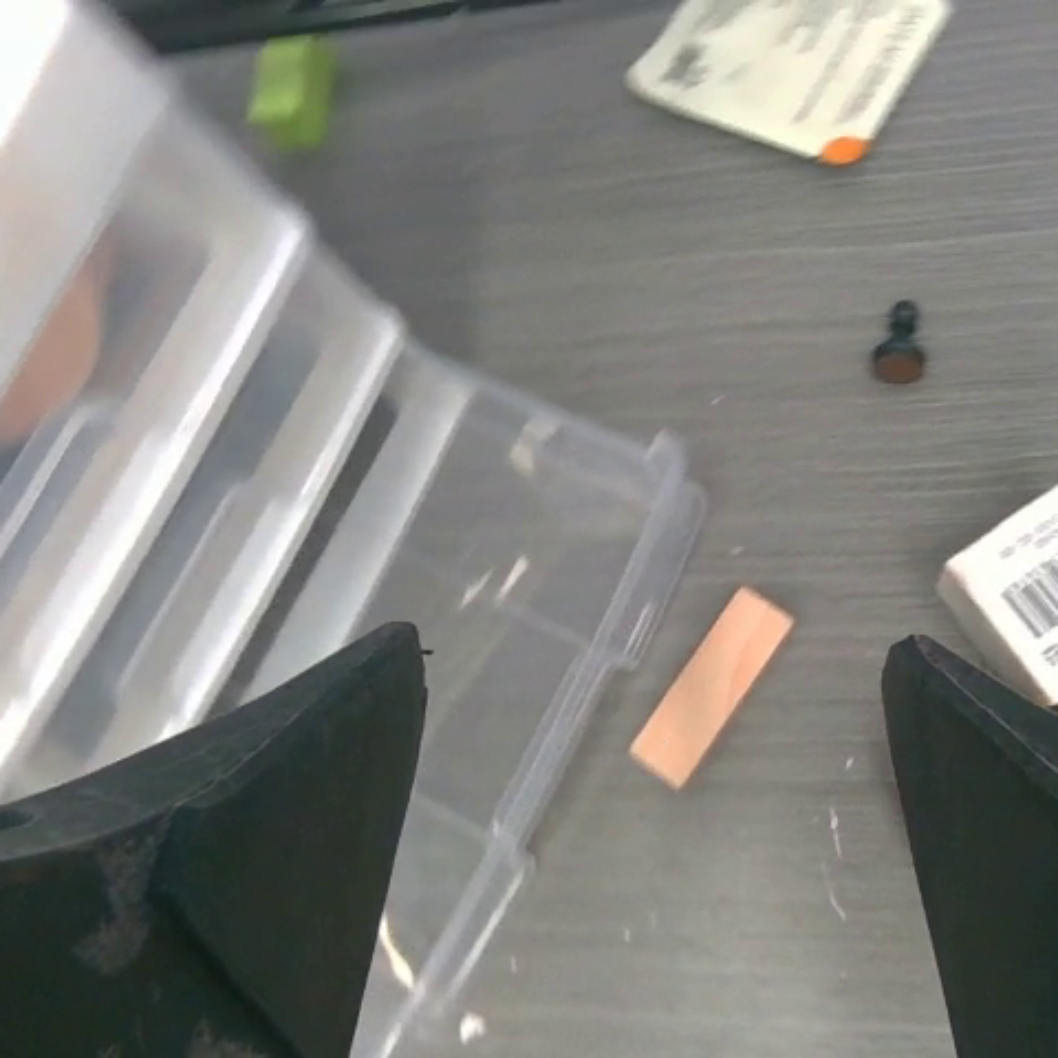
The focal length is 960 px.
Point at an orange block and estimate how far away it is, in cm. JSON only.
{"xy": [741, 640], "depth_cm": 35.3}
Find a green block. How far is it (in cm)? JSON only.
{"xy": [294, 71], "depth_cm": 44.1}
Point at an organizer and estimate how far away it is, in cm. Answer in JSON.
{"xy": [80, 527], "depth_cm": 25.5}
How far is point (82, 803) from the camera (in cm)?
8.0
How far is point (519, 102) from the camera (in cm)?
44.4
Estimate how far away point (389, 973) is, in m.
0.360
